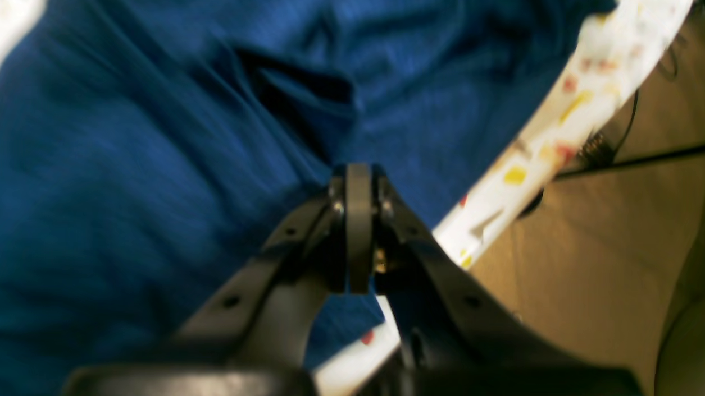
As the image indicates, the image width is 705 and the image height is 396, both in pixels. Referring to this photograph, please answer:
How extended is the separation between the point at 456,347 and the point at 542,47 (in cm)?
18.4

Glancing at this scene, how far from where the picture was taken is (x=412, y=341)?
0.08m

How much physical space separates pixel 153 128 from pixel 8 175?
0.06 metres

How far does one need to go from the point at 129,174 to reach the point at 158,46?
61 mm

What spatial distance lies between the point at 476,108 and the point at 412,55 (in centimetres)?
4.4

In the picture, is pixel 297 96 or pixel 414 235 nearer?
pixel 414 235

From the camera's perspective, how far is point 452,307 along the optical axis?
6.0cm

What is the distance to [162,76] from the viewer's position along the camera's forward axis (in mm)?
139

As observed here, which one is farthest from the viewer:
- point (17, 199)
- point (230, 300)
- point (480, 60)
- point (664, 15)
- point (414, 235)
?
point (664, 15)

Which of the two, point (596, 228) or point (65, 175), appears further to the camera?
point (596, 228)

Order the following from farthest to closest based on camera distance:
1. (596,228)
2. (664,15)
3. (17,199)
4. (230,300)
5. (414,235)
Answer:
(596,228) → (664,15) → (17,199) → (414,235) → (230,300)

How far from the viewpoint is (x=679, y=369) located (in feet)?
3.49

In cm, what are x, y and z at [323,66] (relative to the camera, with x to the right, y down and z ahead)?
(-1.3, -6.1, 14.3)

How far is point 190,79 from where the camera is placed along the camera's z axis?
14.0cm

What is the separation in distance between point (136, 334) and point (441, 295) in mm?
143

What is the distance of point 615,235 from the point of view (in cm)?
108.4

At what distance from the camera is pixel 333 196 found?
0.337 feet

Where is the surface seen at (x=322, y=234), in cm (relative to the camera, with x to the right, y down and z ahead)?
(-0.9, 1.1, 8.9)

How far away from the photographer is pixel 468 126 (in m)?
0.16

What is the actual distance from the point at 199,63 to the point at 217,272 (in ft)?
0.32

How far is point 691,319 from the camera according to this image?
1.10 m

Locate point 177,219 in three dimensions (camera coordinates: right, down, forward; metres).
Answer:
(-0.078, 0.010, 0.137)

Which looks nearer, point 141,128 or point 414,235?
point 414,235
